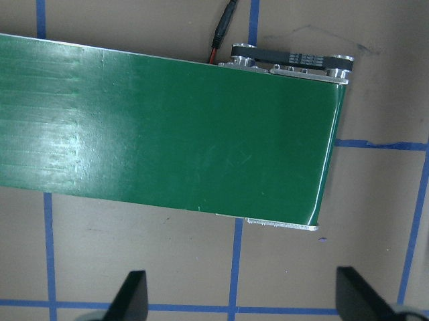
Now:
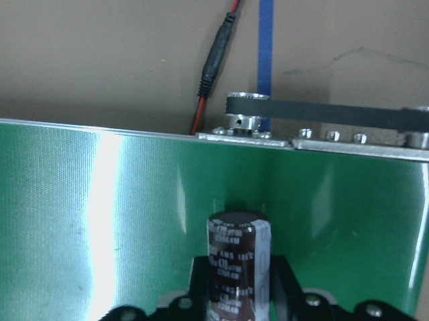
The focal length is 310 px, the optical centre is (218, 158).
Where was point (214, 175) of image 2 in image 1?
[227, 86]
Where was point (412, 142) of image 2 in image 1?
[330, 73]
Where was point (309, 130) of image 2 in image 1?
[278, 65]
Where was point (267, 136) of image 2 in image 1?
[256, 67]
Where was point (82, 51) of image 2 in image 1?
[135, 11]
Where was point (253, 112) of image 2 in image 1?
[247, 55]
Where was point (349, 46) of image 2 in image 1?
[303, 23]
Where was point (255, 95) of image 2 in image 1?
[249, 46]
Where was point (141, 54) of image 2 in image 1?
[175, 17]
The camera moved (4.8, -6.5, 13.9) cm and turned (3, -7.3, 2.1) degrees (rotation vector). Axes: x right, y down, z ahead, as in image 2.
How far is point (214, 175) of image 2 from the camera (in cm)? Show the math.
In image 1: (227, 86)
Lens distortion: small
Corrected for the turn = (227, 86) rotated by (-3, 7.3, -2.1) degrees = (264, 101)
Shift in y = 101 - 175 = -74 px
Pixels from centre = 101 - 158 = -57 px
Depth = (focal length · move down - pixels from centre · move ahead) / shift = (310 · (-6.5) - (-57) · 13.9) / (-74) = (-2015 - (-792.3)) / (-74) = -1222.7 / (-74) = 16.5 cm
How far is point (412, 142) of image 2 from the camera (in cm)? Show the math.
In image 1: (330, 73)
Lens distortion: small
Corrected for the turn = (330, 73) rotated by (-3, 7.3, -2.1) degrees = (372, 81)
Shift in y = 81 - 142 = -61 px
Pixels from centre = 81 - 158 = -77 px
Depth = (focal length · move down - pixels from centre · move ahead) / shift = (310 · (-6.5) - (-77) · 13.9) / (-61) = (-2015 - (-1070.3)) / (-61) = -944.7 / (-61) = 15.5 cm
